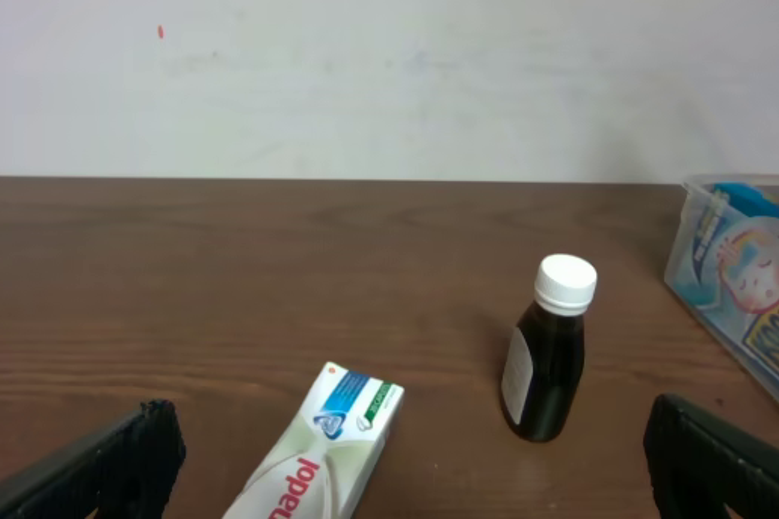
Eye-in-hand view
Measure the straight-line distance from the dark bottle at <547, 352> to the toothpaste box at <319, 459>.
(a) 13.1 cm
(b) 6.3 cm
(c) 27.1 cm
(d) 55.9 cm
a

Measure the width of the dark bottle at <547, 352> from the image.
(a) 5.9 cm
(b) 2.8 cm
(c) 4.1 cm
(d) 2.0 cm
c

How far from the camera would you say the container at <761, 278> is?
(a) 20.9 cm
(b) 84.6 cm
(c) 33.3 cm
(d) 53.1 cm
c

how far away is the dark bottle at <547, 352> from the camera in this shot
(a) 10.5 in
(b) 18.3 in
a

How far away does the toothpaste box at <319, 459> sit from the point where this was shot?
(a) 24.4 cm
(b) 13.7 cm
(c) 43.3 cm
a

